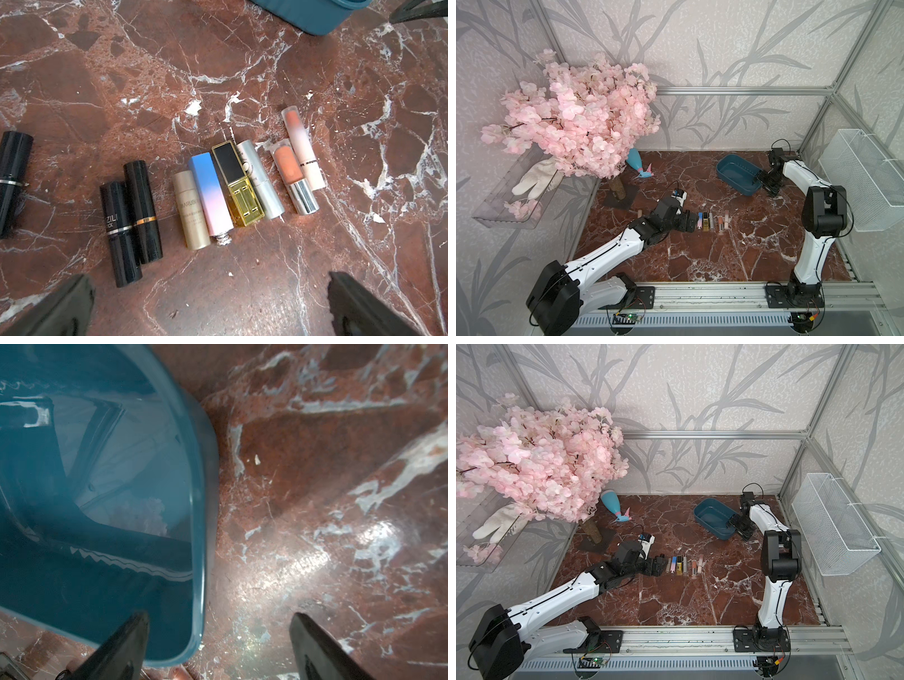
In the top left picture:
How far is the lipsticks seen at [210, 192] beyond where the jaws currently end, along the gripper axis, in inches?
~4.7 inches
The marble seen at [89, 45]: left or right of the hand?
left
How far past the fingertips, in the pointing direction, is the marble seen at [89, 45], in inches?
~8.1 inches
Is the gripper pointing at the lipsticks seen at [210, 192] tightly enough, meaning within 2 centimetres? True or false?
false
